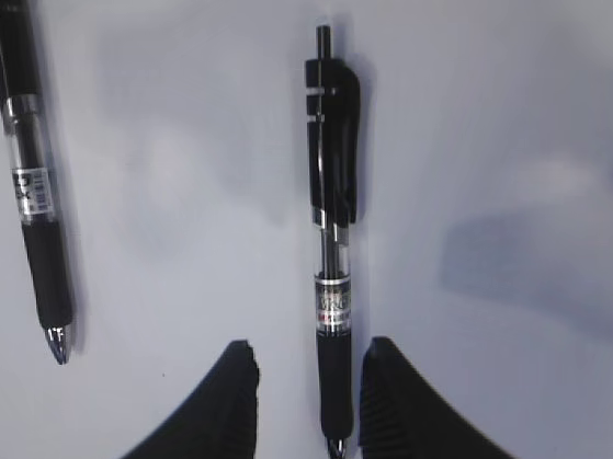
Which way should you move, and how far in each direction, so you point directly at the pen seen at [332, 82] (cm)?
right by 0.9 centimeters / up by 5.1 centimeters

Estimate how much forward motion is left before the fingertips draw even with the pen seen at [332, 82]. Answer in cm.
around 5.9 centimeters

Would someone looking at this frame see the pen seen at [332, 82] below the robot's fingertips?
no

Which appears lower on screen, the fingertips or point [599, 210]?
the fingertips

